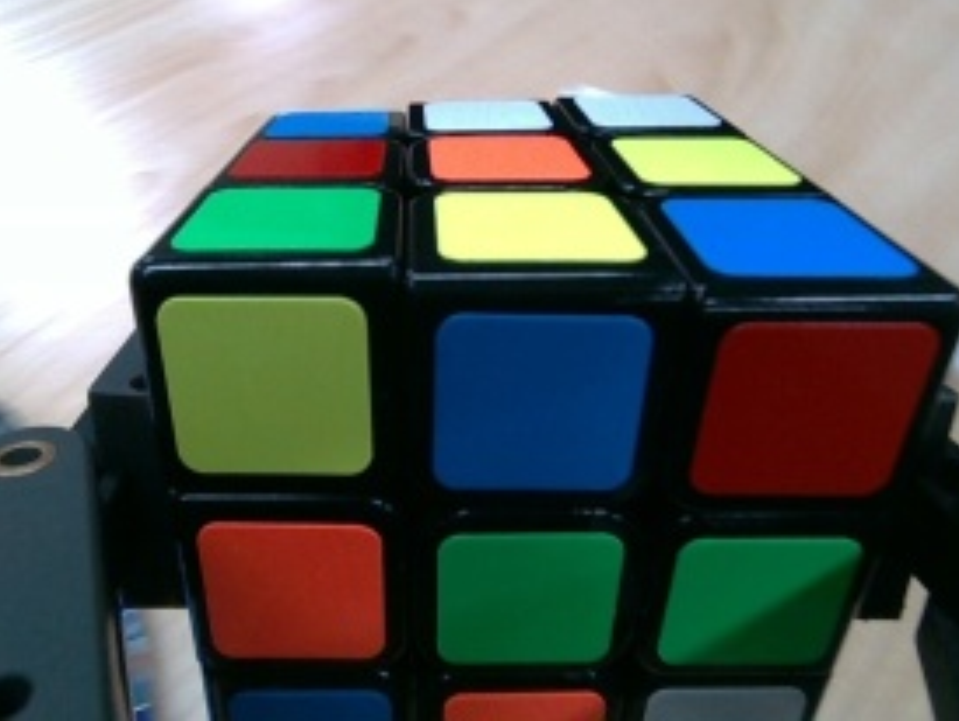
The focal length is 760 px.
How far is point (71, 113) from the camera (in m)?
0.304
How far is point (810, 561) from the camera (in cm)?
6.7
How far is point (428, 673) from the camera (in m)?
0.074
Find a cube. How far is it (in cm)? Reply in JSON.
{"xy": [537, 390], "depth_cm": 6.1}
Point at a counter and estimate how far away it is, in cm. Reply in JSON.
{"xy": [12, 92], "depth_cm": 31.6}
